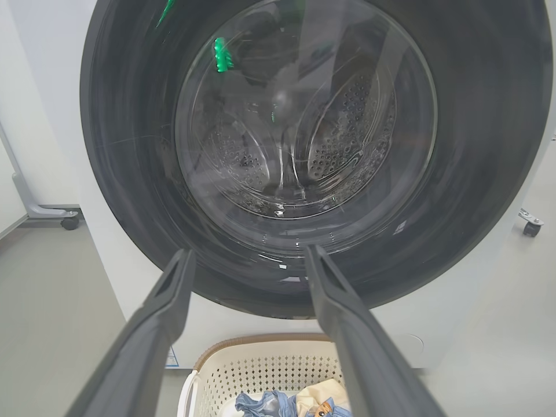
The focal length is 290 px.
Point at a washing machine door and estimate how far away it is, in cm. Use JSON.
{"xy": [480, 144], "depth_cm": 28.2}
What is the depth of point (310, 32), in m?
0.268
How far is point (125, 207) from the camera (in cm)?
33.7
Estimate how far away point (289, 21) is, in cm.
25.9
